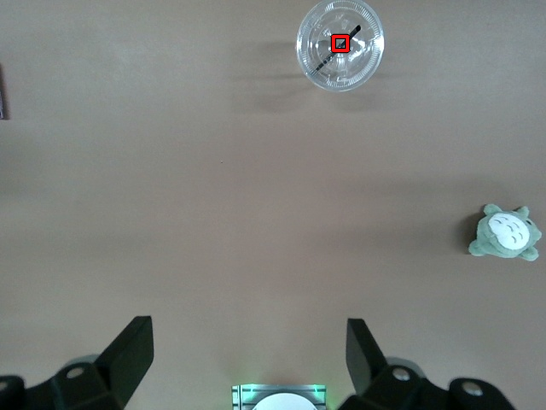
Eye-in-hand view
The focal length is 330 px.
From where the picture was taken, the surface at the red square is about 41.0 centimeters away.
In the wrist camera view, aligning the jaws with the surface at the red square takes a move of 9.5 centimeters to the right and 23.2 centimeters up.
